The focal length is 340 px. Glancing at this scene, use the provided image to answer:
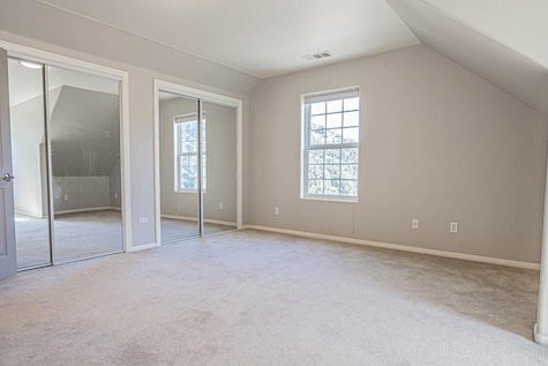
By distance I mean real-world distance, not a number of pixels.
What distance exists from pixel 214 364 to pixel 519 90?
3.38 metres

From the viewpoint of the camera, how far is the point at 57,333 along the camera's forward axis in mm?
1979

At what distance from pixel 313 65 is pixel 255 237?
8.59 ft

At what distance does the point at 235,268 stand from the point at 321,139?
98.3 inches

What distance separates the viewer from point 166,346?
1.86m

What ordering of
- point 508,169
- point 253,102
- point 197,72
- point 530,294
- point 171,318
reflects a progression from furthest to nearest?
point 253,102
point 197,72
point 508,169
point 530,294
point 171,318

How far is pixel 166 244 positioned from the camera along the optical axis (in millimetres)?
4467

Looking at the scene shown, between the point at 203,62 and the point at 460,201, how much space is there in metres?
3.62

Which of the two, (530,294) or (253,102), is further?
(253,102)

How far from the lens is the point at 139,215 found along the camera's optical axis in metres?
4.12

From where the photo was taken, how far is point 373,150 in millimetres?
4511

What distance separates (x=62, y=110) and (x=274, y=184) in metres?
3.29

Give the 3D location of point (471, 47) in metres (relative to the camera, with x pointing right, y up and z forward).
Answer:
(1.60, 1.10, 2.87)

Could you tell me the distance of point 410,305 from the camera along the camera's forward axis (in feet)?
8.32

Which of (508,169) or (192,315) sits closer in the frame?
(192,315)

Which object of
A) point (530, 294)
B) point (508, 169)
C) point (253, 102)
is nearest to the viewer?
point (530, 294)

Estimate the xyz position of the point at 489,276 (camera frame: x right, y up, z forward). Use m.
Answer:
(2.04, -0.89, 3.28)

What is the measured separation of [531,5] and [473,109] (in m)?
1.95

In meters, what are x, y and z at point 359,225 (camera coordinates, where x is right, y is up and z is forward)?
(1.15, -0.59, 4.64)

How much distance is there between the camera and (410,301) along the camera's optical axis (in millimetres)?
2605

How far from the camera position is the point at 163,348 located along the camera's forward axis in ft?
6.05

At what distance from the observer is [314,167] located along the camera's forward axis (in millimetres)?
5153

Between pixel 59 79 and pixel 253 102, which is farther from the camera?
pixel 253 102
